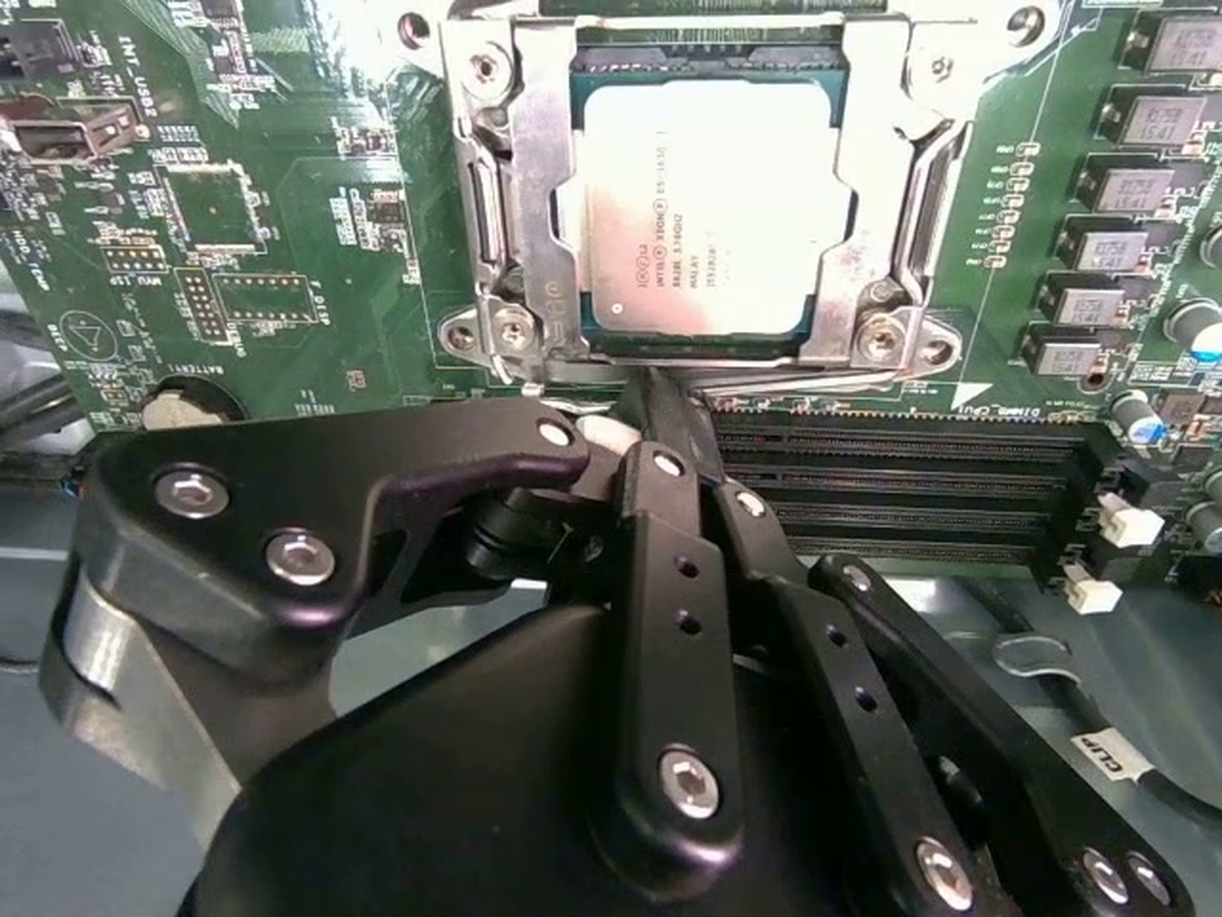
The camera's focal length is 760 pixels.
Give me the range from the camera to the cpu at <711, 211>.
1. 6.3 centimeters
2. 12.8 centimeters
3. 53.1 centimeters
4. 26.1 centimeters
2.
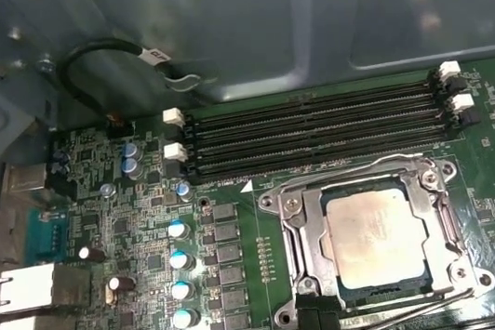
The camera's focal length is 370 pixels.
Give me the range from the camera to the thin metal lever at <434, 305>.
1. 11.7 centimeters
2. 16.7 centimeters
2.
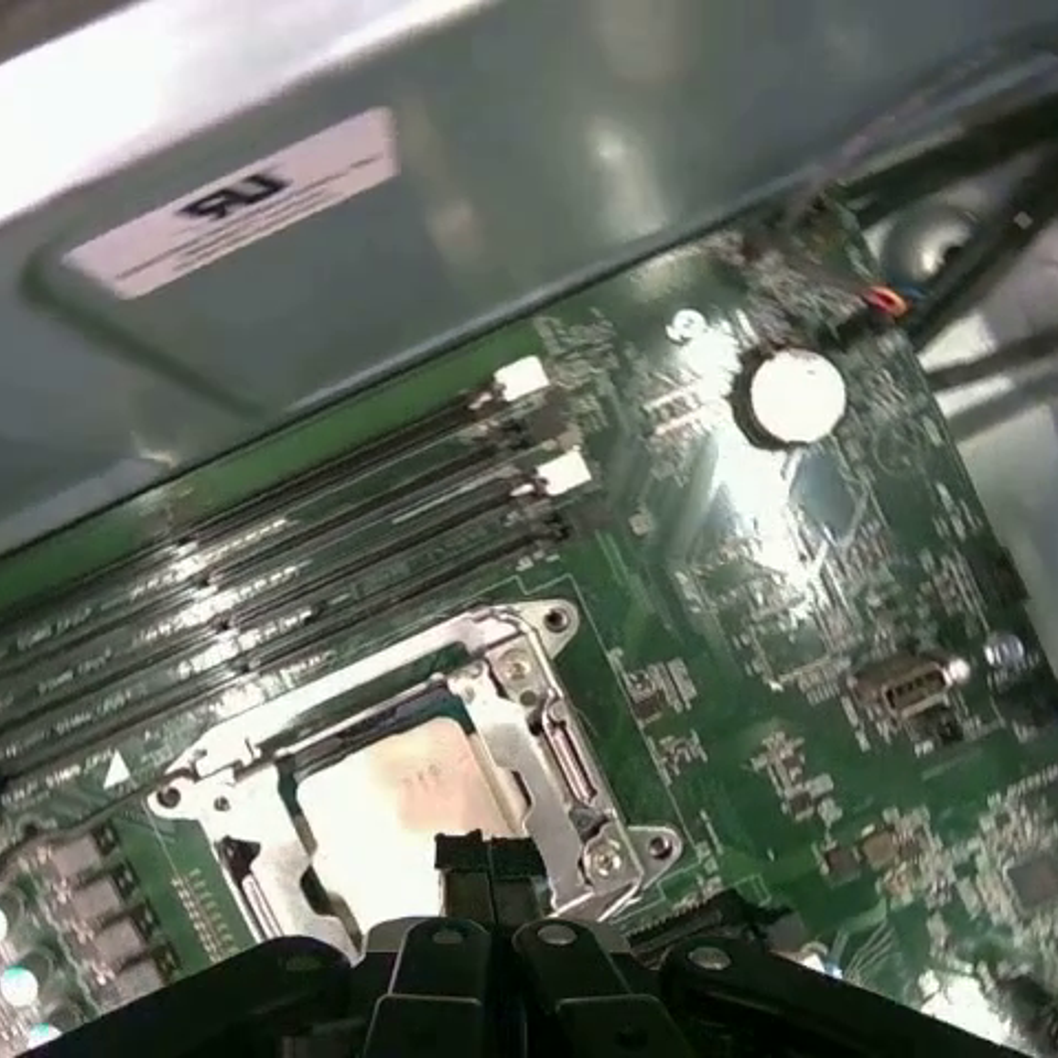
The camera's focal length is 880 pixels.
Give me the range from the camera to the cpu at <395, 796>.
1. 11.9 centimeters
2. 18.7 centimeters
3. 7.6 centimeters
2.
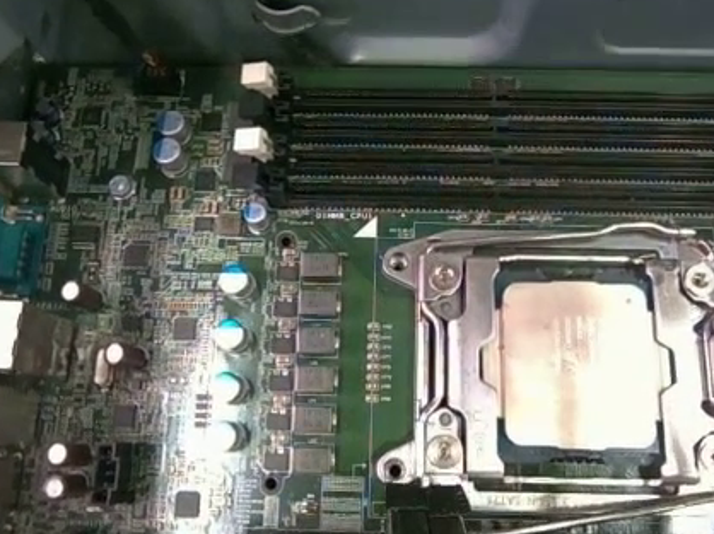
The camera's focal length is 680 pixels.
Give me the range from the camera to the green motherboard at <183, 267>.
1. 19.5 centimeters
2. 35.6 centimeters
1.
